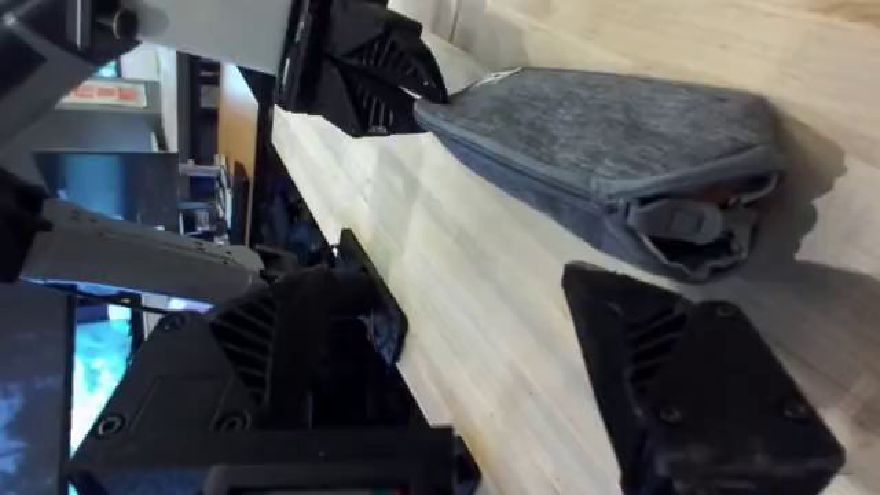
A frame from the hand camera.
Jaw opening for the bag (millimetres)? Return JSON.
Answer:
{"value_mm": 86}
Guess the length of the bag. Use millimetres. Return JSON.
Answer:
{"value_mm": 171}
